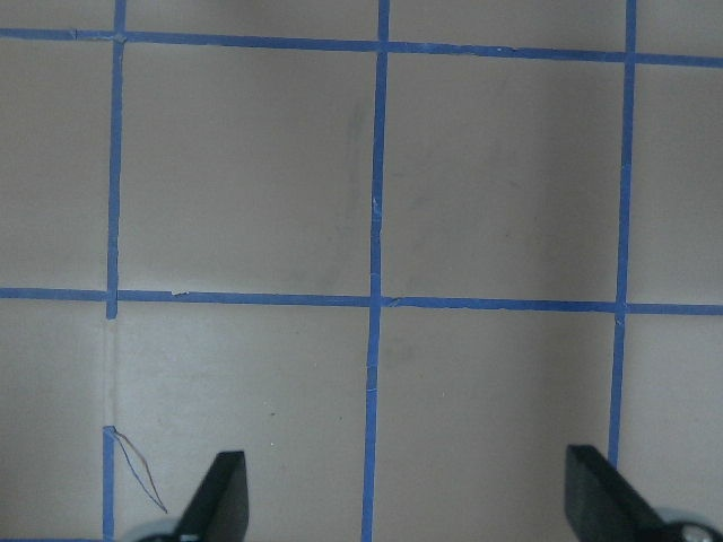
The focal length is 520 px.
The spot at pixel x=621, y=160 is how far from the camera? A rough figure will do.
50 centimeters
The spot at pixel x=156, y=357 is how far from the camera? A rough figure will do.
49 centimeters
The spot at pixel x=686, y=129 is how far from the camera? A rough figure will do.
50 centimeters
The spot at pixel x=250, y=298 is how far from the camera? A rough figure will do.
49 centimeters
